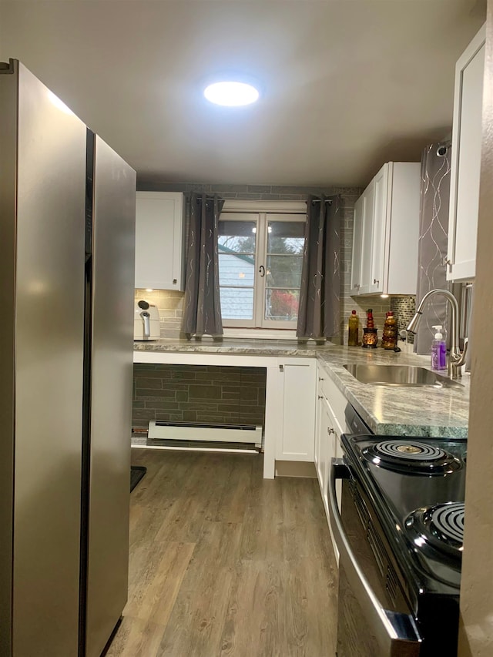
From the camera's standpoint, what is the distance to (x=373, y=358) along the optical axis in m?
3.14

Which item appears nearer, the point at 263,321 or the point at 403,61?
the point at 403,61

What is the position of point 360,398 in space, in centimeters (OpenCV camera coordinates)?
(42, 26, 174)

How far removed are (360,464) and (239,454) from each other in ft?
10.0

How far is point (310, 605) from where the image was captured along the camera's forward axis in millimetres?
1951

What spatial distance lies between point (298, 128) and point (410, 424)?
204 centimetres

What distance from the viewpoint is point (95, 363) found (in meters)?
1.40

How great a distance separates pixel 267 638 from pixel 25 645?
101 cm

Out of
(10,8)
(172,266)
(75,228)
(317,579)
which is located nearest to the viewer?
(75,228)

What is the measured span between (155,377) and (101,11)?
302cm

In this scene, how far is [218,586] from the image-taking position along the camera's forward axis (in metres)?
2.08

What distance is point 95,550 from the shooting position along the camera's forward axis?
1.46 meters

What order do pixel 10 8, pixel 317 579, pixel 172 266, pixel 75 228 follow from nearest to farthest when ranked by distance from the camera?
pixel 75 228, pixel 10 8, pixel 317 579, pixel 172 266

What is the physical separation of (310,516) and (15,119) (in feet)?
8.43

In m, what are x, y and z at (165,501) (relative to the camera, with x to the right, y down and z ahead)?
(-0.51, 1.09, 2.97)

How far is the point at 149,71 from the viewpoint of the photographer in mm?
2152

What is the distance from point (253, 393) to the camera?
4.19 m

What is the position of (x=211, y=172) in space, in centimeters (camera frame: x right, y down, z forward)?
(-29, -128, 387)

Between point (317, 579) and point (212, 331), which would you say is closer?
point (317, 579)

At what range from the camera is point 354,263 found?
396 centimetres

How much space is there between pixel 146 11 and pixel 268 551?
2.43 m

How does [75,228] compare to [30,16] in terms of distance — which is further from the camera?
[30,16]

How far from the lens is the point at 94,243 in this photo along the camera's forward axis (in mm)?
1354
